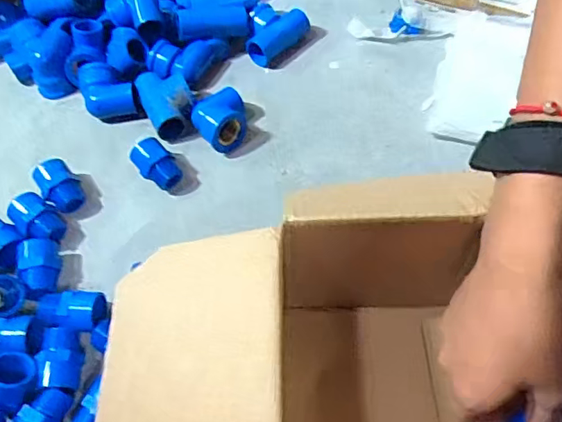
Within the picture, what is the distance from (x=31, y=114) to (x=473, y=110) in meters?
0.448

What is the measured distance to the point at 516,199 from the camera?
0.259 metres

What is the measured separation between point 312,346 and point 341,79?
30.2 centimetres

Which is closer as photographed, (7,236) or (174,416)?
(174,416)

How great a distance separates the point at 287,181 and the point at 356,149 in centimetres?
7.8

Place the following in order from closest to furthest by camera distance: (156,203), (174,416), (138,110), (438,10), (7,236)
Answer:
(174,416) → (7,236) → (156,203) → (138,110) → (438,10)

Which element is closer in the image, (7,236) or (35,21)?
(7,236)

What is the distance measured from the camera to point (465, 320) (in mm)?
288

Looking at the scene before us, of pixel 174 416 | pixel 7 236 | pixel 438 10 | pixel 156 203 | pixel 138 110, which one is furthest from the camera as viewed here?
pixel 438 10

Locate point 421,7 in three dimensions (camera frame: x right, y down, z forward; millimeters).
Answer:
(159, -231, 591)

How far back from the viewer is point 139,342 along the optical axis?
295 mm

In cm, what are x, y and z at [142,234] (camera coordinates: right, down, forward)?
(-12.2, 2.1, 46.0)

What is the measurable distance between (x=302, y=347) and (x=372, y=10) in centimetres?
42.2

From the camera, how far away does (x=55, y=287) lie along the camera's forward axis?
16.28 inches

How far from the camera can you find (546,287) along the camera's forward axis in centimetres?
25.1

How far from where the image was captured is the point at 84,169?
0.500 metres

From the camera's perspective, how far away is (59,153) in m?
0.514

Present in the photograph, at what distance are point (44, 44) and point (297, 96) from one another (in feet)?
0.885

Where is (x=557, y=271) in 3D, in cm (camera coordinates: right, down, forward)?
(13.2, 2.9, 25.0)

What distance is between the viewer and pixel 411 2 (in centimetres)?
59.8

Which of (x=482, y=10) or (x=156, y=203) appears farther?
(x=482, y=10)

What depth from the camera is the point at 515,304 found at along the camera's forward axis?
260 millimetres

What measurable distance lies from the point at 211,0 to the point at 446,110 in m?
0.273
